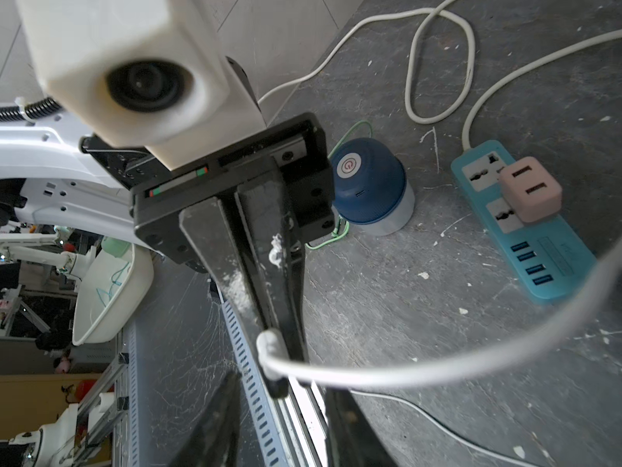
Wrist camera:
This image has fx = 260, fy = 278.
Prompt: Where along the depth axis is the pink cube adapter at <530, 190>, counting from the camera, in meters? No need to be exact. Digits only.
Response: 0.24

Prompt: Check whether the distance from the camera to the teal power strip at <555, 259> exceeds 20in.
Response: No.

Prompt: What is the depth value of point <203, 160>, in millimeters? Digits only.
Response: 126

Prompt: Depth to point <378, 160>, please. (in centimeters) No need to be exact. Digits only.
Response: 29

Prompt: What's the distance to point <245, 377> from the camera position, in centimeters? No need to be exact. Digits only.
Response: 43

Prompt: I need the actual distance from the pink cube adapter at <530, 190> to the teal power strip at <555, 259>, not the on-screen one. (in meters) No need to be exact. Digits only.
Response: 0.06

